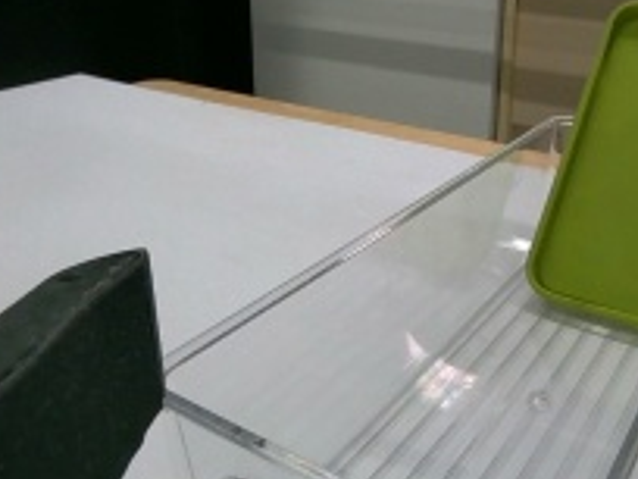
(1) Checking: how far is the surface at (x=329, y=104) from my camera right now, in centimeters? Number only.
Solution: 186.9
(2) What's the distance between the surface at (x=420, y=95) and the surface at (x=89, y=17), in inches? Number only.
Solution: 30.8
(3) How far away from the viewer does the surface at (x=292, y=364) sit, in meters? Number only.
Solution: 0.194
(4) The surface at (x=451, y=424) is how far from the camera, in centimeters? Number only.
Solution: 23.6
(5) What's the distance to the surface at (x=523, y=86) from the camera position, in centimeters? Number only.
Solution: 151.4
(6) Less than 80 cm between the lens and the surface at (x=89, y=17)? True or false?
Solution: False
